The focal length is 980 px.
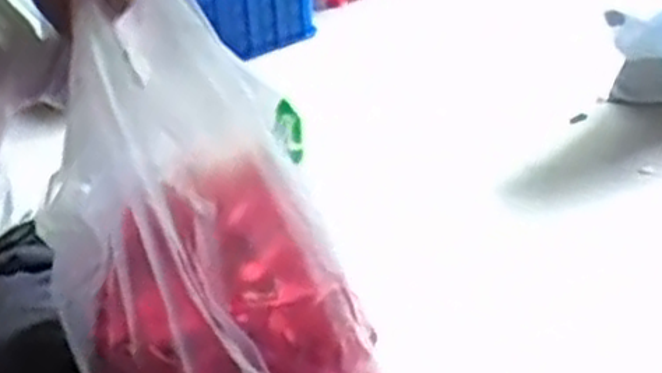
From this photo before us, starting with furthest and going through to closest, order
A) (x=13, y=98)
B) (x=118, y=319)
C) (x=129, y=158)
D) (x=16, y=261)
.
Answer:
(x=16, y=261)
(x=13, y=98)
(x=118, y=319)
(x=129, y=158)

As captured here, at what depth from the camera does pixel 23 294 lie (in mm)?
1062

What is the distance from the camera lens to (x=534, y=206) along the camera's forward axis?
2.053 m

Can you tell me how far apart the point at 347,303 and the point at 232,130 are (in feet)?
0.596

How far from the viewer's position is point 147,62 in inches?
30.60

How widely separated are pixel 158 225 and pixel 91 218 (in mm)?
58

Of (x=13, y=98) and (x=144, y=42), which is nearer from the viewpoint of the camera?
(x=144, y=42)

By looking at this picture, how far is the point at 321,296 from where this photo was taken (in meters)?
0.830

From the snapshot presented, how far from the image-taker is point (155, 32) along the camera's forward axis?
0.753 metres

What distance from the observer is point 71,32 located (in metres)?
0.735

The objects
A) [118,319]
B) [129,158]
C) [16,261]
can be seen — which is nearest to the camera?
[129,158]

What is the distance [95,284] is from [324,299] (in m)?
0.189

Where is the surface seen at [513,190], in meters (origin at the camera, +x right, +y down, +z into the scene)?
(0.390, 0.009, 2.074)

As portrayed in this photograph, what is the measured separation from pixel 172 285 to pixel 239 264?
0.283ft

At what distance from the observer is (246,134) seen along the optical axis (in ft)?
2.553

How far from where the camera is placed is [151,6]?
0.737 meters

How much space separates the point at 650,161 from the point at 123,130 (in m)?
1.445

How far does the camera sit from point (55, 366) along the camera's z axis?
3.059 feet

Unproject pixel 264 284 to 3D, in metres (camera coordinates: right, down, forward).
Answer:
(-0.057, 0.085, 0.848)

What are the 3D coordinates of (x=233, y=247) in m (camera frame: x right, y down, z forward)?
(-0.082, 0.052, 0.830)

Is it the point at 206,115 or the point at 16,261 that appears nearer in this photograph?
the point at 206,115

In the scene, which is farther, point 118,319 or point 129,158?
point 118,319

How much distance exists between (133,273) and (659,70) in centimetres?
176.3
